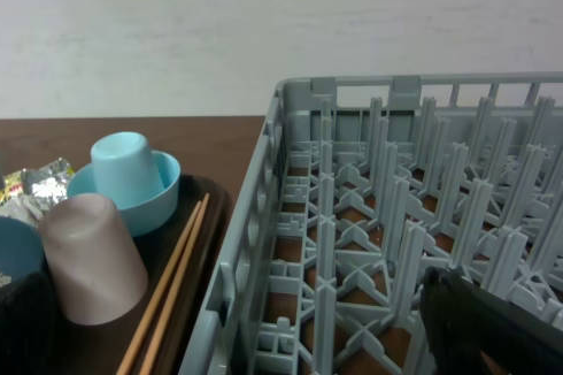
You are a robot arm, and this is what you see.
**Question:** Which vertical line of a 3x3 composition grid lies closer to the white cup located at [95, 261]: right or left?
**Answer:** left

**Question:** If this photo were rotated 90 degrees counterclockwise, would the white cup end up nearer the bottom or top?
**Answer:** bottom

